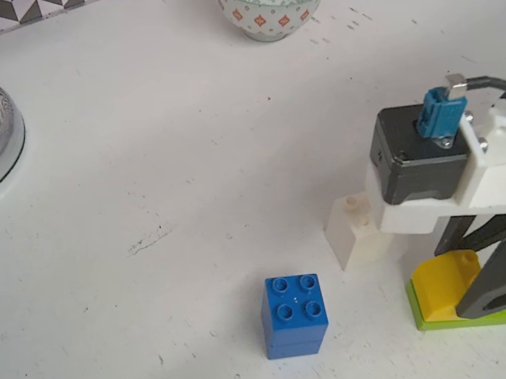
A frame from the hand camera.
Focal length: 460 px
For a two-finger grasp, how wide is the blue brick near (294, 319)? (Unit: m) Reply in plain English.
To fit around the blue brick near (294, 319), the fingers should spread 0.035 m.
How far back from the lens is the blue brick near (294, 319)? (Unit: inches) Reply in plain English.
Seen from the camera, the blue brick near (294, 319) lies at a depth of 10.1 in.
